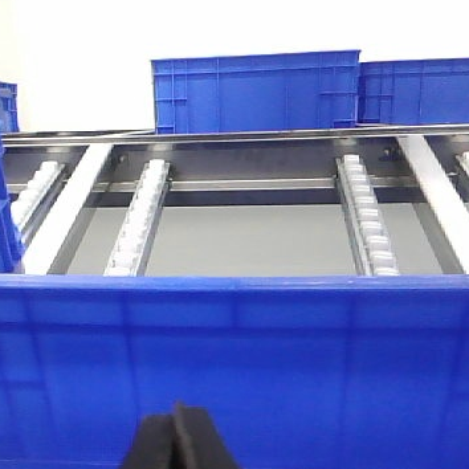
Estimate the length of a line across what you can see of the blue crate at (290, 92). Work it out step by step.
True span ≈ 41.3 cm
Edges: (155, 98), (356, 88)
Span in the image = √((356 - 155)² + (98 - 88)²) = 201 px
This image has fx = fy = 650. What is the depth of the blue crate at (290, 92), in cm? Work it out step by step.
Depth = focal length × true span / span in the image = 650 × 41.3 / 201 = 133.6 cm
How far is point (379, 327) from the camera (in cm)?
39.4
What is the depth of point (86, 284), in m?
0.407
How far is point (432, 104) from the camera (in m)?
1.640
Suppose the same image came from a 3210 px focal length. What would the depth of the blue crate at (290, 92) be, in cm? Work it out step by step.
Depth = focal length × true span / span in the image = 3210 × 41.3 / 201 = 659.6 cm
